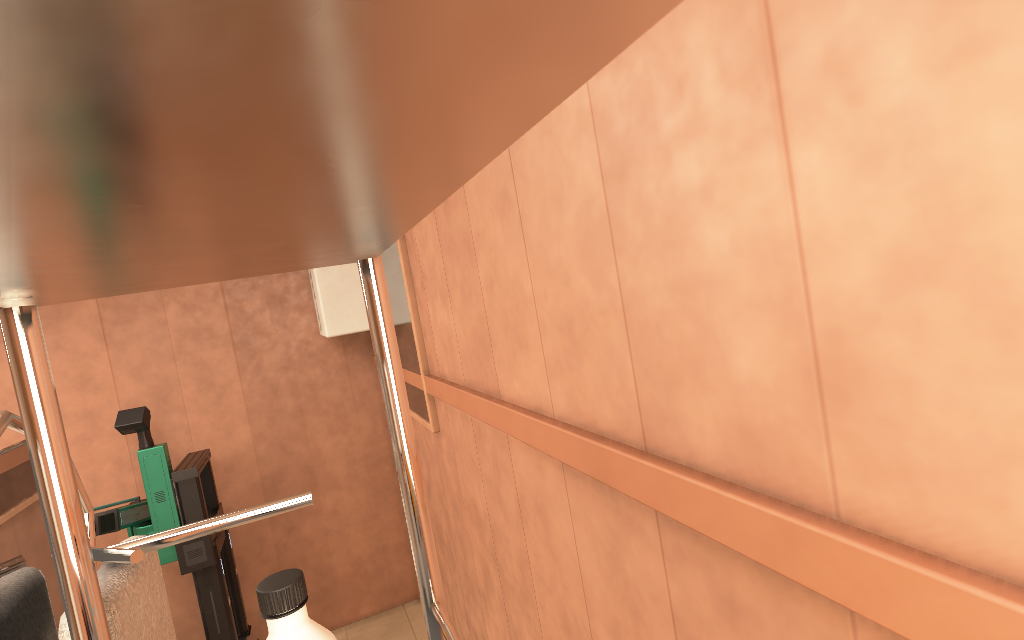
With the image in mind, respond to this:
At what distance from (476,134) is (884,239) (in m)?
0.373

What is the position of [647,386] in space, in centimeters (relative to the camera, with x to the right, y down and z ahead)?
(18.7, 9.2, 75.4)

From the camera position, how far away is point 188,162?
0.594 feet

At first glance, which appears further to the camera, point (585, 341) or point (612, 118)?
point (585, 341)

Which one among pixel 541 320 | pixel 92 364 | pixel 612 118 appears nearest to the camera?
pixel 612 118

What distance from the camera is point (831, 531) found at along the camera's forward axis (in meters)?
0.492

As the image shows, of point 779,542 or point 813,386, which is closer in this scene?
point 813,386

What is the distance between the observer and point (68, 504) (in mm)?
505

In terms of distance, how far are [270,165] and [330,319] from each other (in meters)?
2.520

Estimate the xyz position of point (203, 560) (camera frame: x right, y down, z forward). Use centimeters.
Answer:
(-147.3, 114.8, 260.5)

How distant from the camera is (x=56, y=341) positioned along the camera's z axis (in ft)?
9.390

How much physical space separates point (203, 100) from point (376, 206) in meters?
0.177

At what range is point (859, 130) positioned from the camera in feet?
1.397

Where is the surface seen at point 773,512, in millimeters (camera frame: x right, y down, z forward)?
(263, 194, 549)

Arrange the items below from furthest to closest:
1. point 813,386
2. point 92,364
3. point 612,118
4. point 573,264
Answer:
point 92,364 > point 573,264 > point 612,118 > point 813,386

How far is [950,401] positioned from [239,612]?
3.521m

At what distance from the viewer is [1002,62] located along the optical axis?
33.8 centimetres

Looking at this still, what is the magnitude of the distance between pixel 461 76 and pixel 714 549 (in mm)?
695

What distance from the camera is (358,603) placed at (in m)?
3.412

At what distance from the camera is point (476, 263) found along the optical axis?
1.328m

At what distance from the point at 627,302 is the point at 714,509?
286 millimetres

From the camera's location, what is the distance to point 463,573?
2.148 meters

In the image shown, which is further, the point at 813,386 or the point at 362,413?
the point at 362,413
